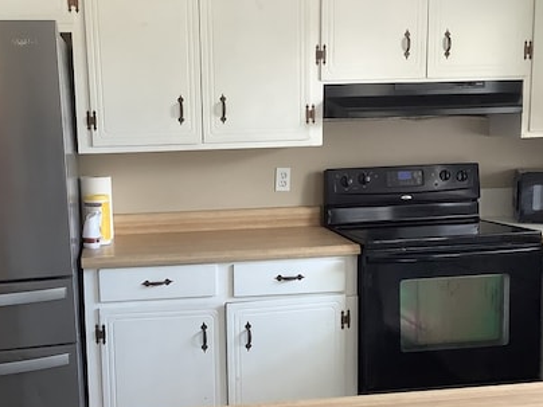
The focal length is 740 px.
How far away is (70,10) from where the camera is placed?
295 centimetres

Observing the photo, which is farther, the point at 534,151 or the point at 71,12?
the point at 534,151

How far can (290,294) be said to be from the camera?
294 centimetres

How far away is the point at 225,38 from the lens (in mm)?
3089

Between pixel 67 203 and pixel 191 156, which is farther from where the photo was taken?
pixel 191 156

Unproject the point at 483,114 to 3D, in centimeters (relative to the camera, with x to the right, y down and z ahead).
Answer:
(96, -40, 346)

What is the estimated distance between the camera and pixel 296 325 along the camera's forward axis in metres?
2.95

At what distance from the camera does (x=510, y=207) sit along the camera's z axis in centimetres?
372

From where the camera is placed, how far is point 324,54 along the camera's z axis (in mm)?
3184

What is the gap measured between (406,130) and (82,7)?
1.60m

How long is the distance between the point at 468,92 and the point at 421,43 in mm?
299

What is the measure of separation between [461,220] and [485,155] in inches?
14.6

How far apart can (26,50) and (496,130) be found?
2.22 metres

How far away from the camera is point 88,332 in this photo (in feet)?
9.20

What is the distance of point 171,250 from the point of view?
291 centimetres

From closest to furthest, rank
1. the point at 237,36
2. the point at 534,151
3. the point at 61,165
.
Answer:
the point at 61,165 → the point at 237,36 → the point at 534,151

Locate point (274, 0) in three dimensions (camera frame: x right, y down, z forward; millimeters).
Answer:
(11, -841, 3120)

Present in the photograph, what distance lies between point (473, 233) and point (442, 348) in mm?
508

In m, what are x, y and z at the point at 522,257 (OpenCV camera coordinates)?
(1.02, 0.22, 3.07)

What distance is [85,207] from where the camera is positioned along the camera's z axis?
3096mm

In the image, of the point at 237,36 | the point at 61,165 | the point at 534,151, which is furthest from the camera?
the point at 534,151

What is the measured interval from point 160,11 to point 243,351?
55.8 inches

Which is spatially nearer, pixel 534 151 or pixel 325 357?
pixel 325 357
